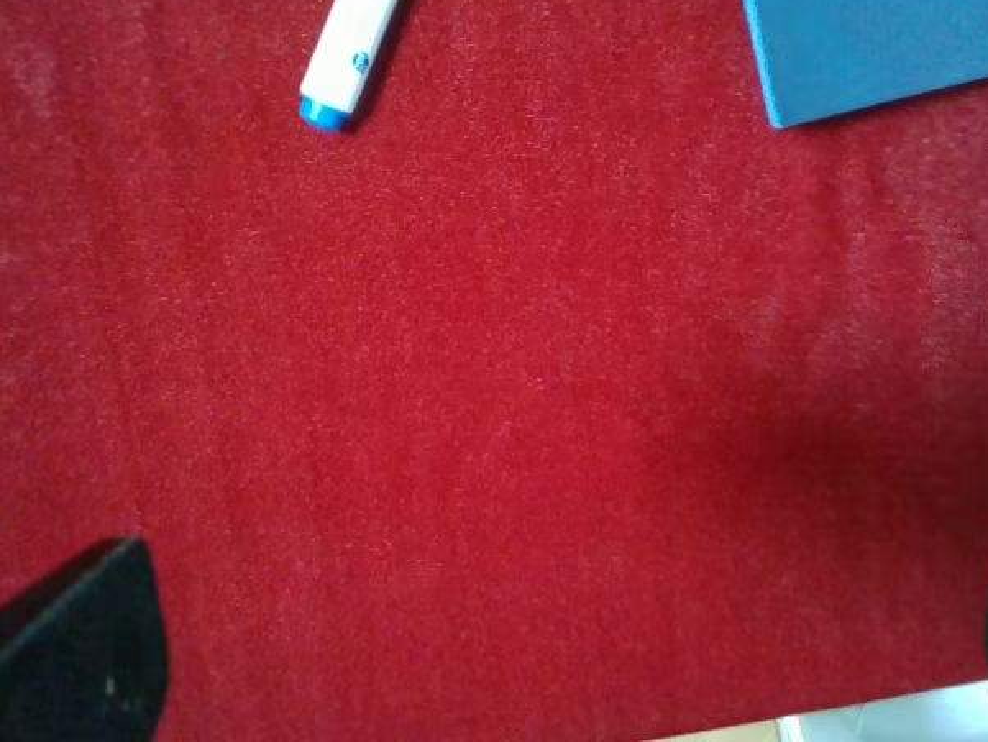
Should an alarm that triggers when the blue hardcover rectangular notebook is right of the gripper in the camera view stay silent?
no
To keep the blue hardcover rectangular notebook in the shot while discarding one half, right or left, which half goes?
left
